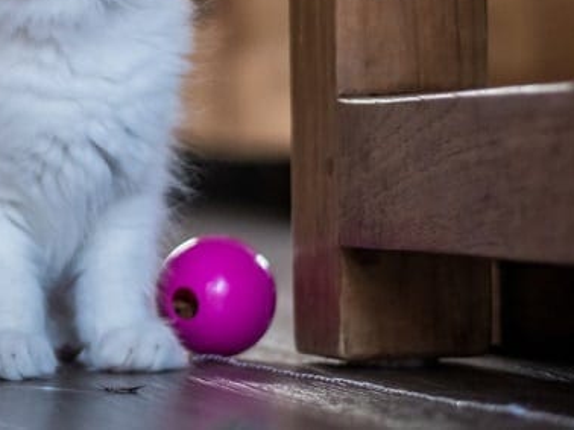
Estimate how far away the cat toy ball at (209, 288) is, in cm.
115.4
